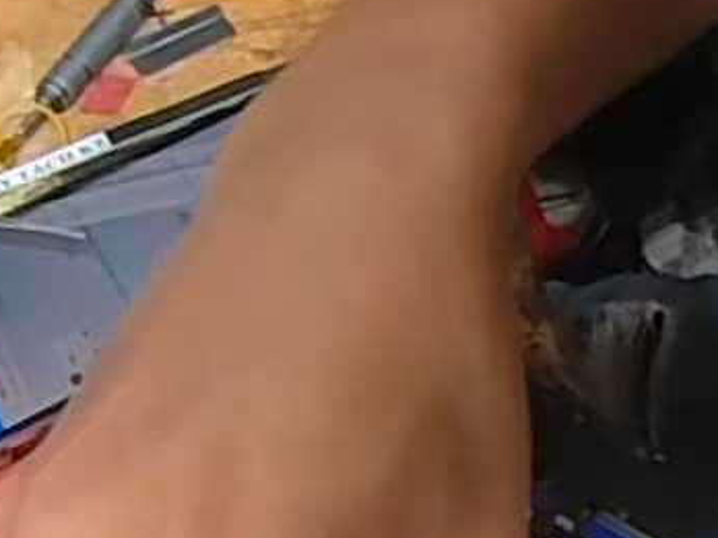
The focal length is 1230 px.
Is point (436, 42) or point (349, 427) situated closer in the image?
point (349, 427)

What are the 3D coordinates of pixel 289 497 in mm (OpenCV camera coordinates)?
(-9, 30, 163)

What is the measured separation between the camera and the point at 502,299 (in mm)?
202

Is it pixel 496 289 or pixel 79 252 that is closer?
pixel 496 289

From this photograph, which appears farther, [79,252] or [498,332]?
[79,252]

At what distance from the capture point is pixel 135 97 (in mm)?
404

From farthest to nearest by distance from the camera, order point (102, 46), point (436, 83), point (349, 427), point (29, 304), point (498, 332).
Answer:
1. point (102, 46)
2. point (29, 304)
3. point (436, 83)
4. point (498, 332)
5. point (349, 427)

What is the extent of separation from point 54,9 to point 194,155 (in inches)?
4.03

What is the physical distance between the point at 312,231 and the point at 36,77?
9.78 inches

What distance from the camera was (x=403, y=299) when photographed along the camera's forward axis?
18.9cm

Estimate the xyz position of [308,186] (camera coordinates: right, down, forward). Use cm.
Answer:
(-0.8, -1.4, 20.6)

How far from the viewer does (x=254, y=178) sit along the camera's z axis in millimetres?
218

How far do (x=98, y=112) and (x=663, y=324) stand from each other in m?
0.270

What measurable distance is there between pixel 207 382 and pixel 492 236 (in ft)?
0.181

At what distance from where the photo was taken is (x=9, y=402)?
0.323 metres

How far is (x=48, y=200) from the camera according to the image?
36.1cm

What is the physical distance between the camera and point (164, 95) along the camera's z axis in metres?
0.404

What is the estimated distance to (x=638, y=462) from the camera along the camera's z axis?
0.317 meters

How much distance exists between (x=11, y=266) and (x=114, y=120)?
70 mm

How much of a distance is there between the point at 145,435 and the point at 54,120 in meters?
0.246

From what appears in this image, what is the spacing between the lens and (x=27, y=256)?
352 millimetres

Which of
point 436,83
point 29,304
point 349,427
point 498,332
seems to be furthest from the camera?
point 29,304

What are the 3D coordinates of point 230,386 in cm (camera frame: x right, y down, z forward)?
(-1.9, 1.7, 17.7)
